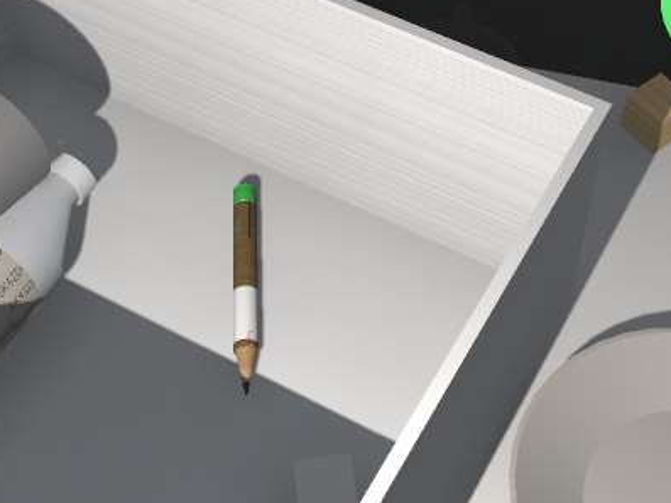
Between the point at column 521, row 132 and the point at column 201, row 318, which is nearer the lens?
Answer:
point at column 521, row 132
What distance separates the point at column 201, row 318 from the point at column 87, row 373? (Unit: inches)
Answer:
2.7
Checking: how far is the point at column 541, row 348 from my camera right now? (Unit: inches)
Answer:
27.6
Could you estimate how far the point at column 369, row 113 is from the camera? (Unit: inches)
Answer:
26.7
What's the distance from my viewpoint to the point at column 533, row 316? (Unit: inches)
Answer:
24.7
